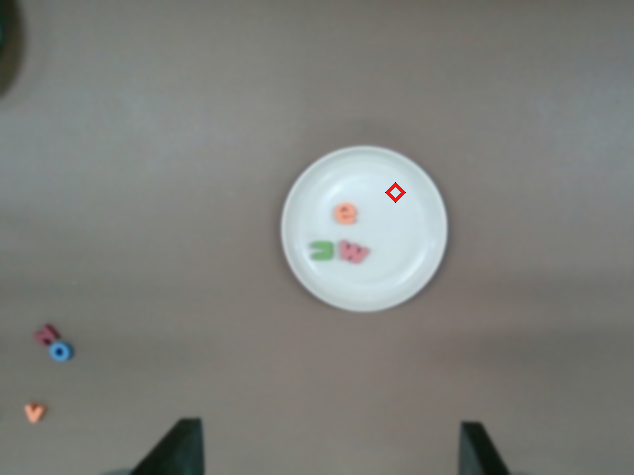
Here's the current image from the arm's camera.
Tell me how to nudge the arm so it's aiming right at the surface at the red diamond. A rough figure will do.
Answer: 2 inches to the right, then 4 inches up
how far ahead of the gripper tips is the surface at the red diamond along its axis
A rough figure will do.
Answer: Roughly 15 inches
